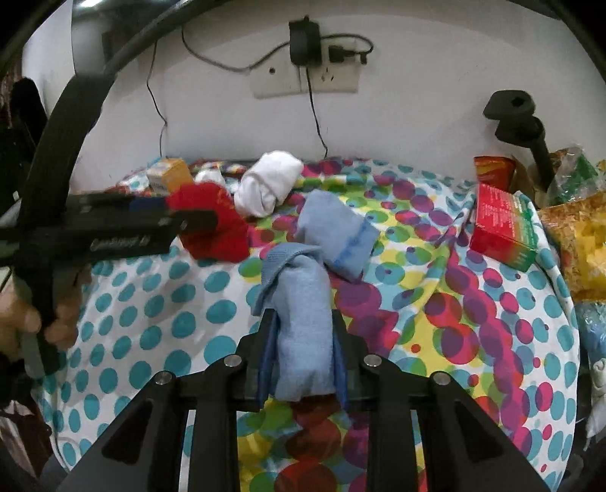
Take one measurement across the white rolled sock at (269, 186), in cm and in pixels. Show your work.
Actual span: about 5.3 cm
Edges: (246, 171), (286, 198)
Apparent span = sqrt((286 - 246)^2 + (198 - 171)^2) = 48 px
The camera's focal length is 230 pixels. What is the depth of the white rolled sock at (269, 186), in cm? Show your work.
Depth = focal length * actual span / apparent span = 230 * 5.3 / 48 = 25.4 cm
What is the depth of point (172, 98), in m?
0.36
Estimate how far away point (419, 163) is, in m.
0.31
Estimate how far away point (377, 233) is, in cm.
20.8
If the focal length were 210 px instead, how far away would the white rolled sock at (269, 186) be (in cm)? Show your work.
Depth = focal length * actual span / apparent span = 210 * 5.3 / 48 = 23.2 cm
